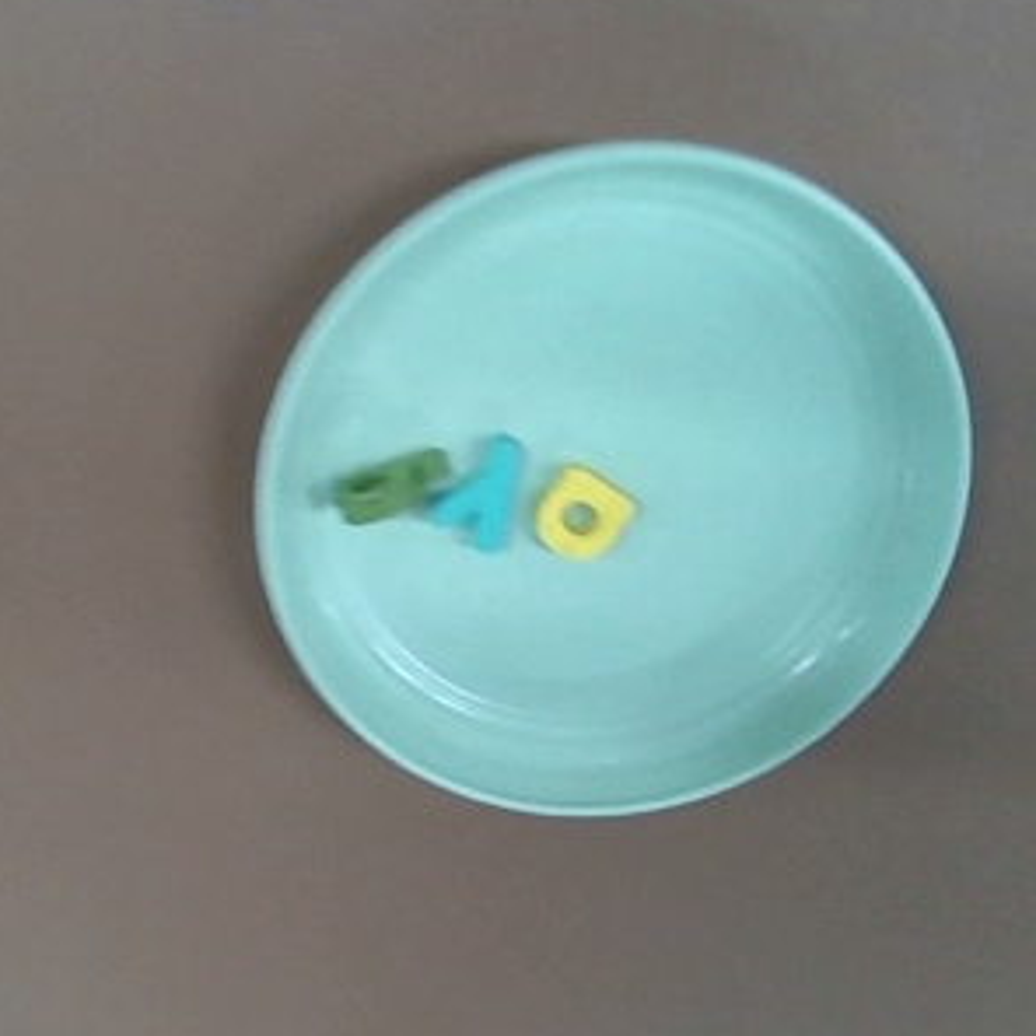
Operator: Tell me the width of the blue plate at x=680, y=323 in the real world. In metres, please.
Robot: Approx. 0.199 m
Operator: Depth reading at the blue plate at x=680, y=323? In metres, please.
Robot: Approx. 0.378 m
